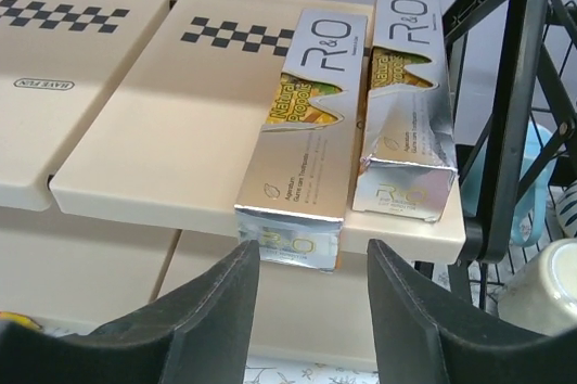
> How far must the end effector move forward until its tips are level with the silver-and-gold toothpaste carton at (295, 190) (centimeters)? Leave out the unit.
4.2
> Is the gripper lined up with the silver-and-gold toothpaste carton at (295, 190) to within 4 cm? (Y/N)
Y.
